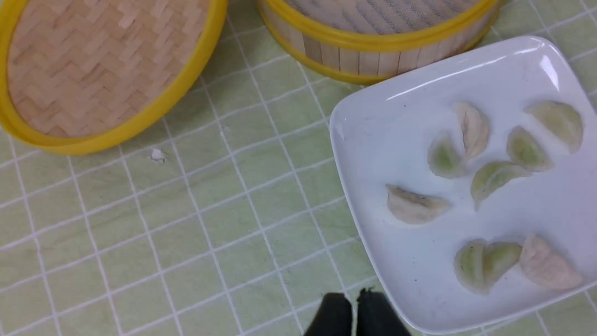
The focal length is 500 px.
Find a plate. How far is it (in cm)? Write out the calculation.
Position in the image: (575, 203)
Edges: (439, 61), (537, 308)
Size in the image = √((537 − 439)² + (308 − 61)²) = 266 px
True size ≈ 23.8 cm
Distance from the camera = focal length × true size / size in the image = 500 × 23.8 / 266 = 44.7 cm
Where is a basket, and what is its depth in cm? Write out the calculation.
Position in the image: (359, 58)
Edges: (278, 42), (477, 42)
Size in the image = 477 − 278 = 199 px
True size ≈ 19.2 cm
Distance from the camera = focal length × true size / size in the image = 500 × 19.2 / 199 = 48.2 cm
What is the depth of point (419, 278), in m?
0.428
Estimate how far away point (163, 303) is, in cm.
43.6
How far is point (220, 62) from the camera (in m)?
0.496
